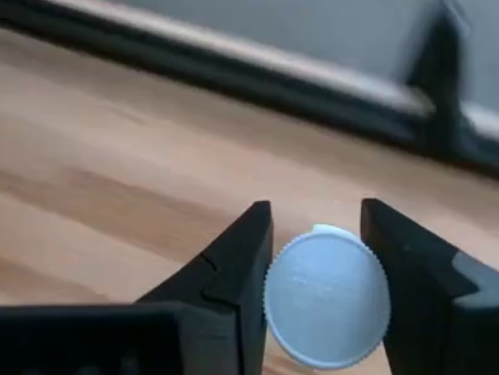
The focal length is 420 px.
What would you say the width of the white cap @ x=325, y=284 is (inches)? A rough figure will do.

Approximately 1 inch.

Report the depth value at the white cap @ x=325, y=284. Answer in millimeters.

Approximately 80 millimeters.

